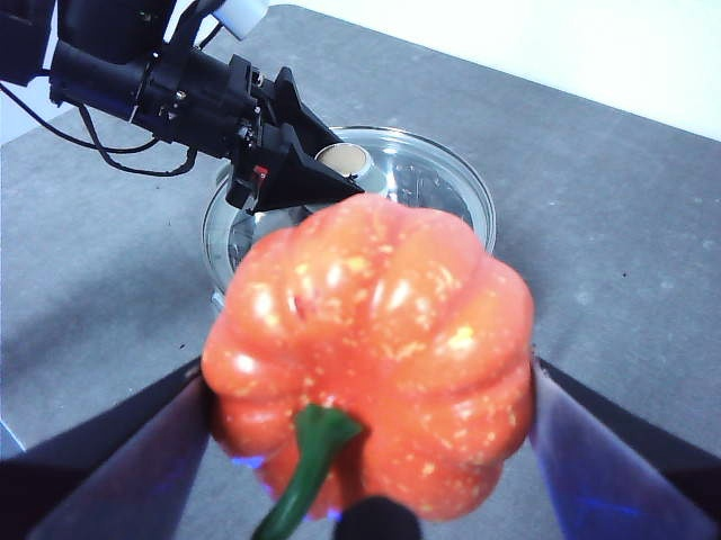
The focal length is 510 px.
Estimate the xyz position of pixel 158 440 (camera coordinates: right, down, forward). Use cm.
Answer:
(-3.6, 2.9, 8.7)

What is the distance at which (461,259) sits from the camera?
0.344 feet

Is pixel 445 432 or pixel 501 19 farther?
pixel 501 19

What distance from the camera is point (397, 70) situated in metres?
0.829

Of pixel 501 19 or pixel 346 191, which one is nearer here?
pixel 346 191

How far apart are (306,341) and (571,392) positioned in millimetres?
51

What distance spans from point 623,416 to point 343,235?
0.061 m

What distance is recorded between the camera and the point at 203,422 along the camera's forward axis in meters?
0.109

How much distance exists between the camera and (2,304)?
21.73 inches

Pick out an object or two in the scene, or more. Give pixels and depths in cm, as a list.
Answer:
- lid (445, 186): 46.9 cm
- orange pumpkin (372, 339): 9.7 cm

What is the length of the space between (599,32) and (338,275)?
0.741 meters

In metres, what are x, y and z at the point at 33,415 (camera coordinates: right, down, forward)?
(-0.308, 0.135, 0.467)

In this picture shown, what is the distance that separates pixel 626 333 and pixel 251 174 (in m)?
0.381

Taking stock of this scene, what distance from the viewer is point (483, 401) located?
97 mm

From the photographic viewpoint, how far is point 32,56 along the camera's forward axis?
287mm

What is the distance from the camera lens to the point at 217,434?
11.0 centimetres

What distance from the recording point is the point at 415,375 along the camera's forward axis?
0.096 metres

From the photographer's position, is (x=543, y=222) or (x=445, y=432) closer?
(x=445, y=432)
